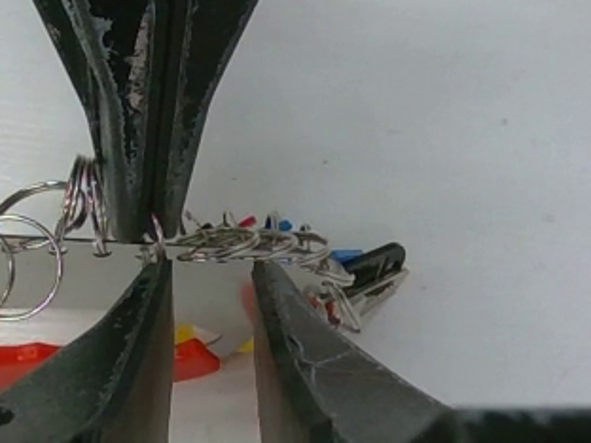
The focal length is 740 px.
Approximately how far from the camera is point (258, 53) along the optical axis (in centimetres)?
28.9

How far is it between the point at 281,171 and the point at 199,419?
0.093 metres

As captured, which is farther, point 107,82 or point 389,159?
point 389,159

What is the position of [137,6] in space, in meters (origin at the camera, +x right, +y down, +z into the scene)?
(-0.025, -0.033, 0.111)

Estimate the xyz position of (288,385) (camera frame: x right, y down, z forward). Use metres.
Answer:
(-0.001, 0.019, 0.087)

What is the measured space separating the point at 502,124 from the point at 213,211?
126 mm

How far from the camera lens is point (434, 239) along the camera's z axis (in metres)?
0.280

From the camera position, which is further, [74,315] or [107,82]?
[74,315]

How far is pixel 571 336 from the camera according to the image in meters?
0.279

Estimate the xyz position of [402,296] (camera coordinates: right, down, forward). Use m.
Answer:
(0.037, 0.026, 0.268)

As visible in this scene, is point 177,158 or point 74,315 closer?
point 177,158

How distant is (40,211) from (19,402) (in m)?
0.179

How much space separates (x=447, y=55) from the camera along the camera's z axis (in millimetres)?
312

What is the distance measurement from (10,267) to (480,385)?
176 millimetres

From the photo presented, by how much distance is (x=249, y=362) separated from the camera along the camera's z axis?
24.4cm

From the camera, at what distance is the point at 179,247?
16.2 cm

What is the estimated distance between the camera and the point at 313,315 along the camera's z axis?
11.4cm

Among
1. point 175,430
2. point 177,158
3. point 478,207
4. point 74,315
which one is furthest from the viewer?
point 478,207

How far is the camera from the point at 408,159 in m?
0.289

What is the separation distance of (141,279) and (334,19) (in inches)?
7.94

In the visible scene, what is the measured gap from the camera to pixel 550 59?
12.77 inches

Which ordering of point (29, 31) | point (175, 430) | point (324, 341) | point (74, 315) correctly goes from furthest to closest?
point (29, 31)
point (175, 430)
point (74, 315)
point (324, 341)
